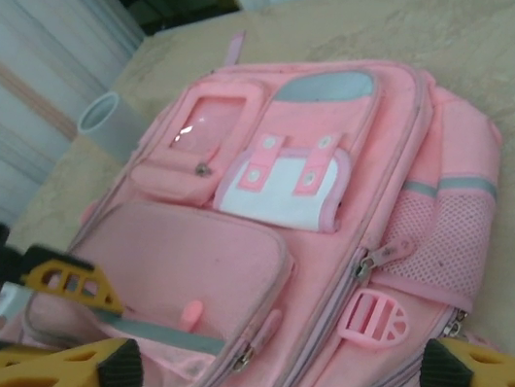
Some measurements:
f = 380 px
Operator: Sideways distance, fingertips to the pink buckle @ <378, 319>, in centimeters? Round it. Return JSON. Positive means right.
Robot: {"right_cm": 6}
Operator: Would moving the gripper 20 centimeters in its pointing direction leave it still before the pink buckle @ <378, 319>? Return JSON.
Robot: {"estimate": false}
